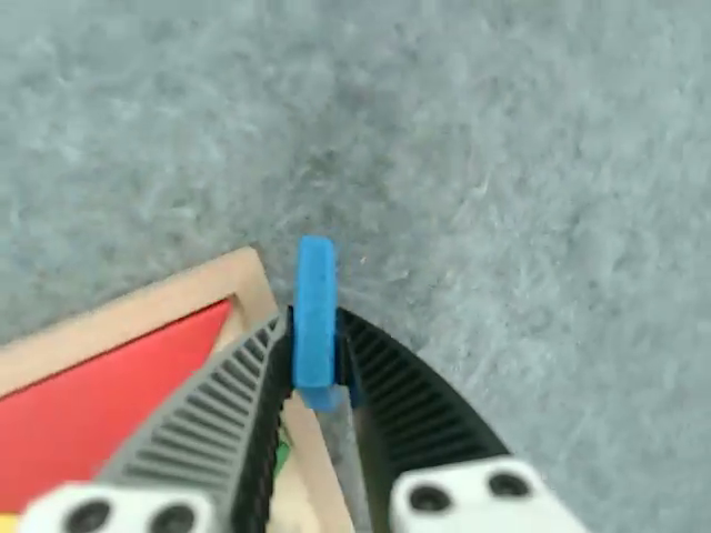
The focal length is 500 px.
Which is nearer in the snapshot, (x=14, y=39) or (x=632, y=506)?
(x=14, y=39)

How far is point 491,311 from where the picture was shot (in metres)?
0.215

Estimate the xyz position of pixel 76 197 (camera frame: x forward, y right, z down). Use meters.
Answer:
(0.129, -0.071, -0.018)

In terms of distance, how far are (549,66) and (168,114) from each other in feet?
0.508

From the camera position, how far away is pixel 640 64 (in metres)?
0.240

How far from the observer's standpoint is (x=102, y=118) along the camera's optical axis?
0.424 feet

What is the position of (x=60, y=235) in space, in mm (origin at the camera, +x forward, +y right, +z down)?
(129, -75, -8)

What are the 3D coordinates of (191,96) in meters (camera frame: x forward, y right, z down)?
(0.139, -0.045, -0.047)

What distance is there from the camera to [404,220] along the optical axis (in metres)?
0.184

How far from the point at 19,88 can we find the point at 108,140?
0.022m

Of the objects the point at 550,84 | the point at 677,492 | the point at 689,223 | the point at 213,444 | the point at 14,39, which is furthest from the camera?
the point at 677,492

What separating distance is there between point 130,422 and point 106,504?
71mm

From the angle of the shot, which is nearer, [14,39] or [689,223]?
[14,39]

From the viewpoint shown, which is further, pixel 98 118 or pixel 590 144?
pixel 590 144

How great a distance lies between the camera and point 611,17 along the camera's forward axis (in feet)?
0.735

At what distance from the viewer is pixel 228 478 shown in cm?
7.7

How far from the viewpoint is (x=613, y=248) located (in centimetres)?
25.3

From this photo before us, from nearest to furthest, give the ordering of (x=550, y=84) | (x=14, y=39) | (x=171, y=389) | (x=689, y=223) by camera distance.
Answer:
(x=14, y=39)
(x=171, y=389)
(x=550, y=84)
(x=689, y=223)

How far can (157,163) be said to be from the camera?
138 millimetres

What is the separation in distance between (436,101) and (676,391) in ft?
0.825

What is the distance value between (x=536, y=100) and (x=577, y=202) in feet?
0.177

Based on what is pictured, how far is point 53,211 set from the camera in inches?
5.01

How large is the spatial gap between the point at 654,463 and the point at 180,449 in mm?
328
